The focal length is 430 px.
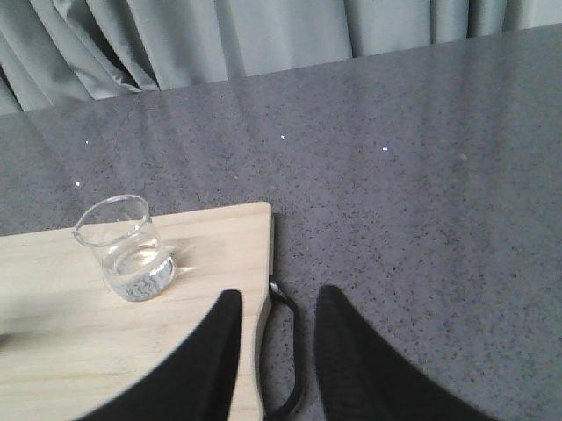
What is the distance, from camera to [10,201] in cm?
48.0

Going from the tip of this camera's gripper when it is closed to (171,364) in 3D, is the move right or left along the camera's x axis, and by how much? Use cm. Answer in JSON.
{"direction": "left", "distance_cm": 2.1}

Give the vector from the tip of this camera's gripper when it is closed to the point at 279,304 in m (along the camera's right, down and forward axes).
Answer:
(-0.004, 0.041, 0.183)

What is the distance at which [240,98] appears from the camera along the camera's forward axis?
582mm

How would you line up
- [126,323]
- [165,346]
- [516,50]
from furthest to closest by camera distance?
[516,50], [126,323], [165,346]

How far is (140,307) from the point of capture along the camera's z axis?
299mm

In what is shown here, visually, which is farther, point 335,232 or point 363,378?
point 335,232

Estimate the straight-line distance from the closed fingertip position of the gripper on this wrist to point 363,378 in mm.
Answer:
45

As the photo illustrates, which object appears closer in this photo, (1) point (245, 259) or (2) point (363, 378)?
(2) point (363, 378)

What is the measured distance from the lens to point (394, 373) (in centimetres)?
7.5

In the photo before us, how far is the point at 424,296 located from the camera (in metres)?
0.286

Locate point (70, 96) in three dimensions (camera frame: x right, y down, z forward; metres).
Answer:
(-0.329, -0.161, 0.670)

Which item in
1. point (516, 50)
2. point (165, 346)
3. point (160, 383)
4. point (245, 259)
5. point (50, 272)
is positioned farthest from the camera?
point (516, 50)

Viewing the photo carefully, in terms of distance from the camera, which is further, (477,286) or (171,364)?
(477,286)

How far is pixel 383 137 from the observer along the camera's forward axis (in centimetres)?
44.6

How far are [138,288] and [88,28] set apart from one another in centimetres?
44.9

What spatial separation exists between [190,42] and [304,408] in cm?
54.0

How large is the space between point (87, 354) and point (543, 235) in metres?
0.319

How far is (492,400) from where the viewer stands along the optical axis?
22.9 centimetres

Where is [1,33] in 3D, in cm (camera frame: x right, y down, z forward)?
(-39.3, -23.3, 60.0)

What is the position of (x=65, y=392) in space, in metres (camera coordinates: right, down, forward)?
(-0.130, 0.114, 0.257)

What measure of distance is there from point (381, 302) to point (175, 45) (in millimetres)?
495

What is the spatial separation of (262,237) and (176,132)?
26.7 centimetres

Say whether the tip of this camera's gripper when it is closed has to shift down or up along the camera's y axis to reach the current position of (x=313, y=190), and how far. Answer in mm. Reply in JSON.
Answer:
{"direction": "up", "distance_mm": 41}

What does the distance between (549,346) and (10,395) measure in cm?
31.9

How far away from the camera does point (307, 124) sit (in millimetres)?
496

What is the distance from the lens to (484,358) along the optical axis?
9.71 inches
